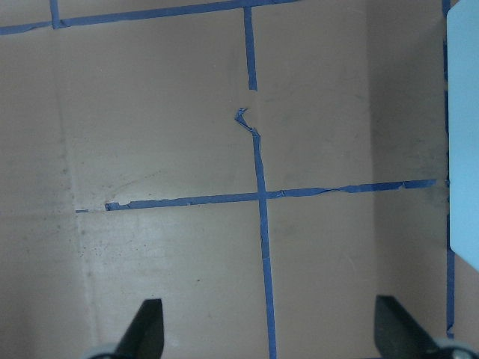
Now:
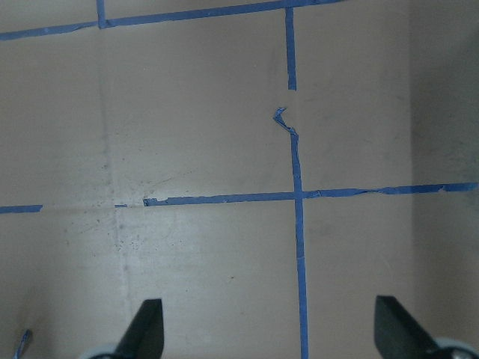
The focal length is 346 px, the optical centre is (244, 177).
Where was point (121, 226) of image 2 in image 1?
[83, 232]
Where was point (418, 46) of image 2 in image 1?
[376, 45]
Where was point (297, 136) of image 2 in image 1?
[259, 137]
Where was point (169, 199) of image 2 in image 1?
[132, 203]
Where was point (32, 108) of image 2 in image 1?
out of view
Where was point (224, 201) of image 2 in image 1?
[188, 203]
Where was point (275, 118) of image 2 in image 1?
[236, 119]
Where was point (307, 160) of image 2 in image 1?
[270, 160]
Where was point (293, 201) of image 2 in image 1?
[256, 202]
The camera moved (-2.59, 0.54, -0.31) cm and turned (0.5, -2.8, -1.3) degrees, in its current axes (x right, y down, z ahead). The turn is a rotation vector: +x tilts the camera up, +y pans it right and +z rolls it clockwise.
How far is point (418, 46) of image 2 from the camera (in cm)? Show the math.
Match in image 1: (376, 45)
Lens distortion: small
Without the rotation = (376, 45) rotated by (-0.5, 2.8, 1.3) degrees = (398, 49)
Shift in x = 398 - 418 = -20 px
Pixels from centre = 398 - 244 = 154 px
Depth = (focal length × move right - pixels from centre × move ahead) / shift = (346 × (-2.59) - 154 × (-0.31)) / (-20) = (-896.14 - (-47.74)) / (-20) = -848.4 / (-20) = 42.4 cm
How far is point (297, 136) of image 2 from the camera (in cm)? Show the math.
Match in image 1: (259, 137)
Lens distortion: small
Without the rotation = (259, 137) rotated by (-0.5, 2.8, 1.3) degrees = (277, 140)
Shift in x = 277 - 297 = -20 px
Pixels from centre = 277 - 244 = 33 px
Depth = (focal length × move right - pixels from centre × move ahead) / shift = (346 × (-2.59) - 33 × (-0.31)) / (-20) = (-896.14 - (-10.23)) / (-20) = -885.91 / (-20) = 44.3 cm
